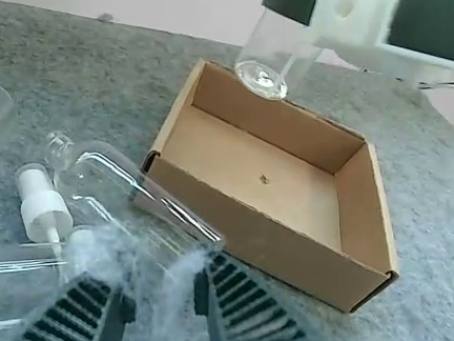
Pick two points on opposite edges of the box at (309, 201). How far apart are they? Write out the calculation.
True size ≈ 15.3 cm
Endpoints: (160, 127), (394, 244)
Apparent size = √((394 - 160)² + (244 - 127)²) = 262 px
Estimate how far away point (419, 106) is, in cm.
63.2
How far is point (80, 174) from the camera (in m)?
0.29
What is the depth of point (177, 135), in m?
0.36
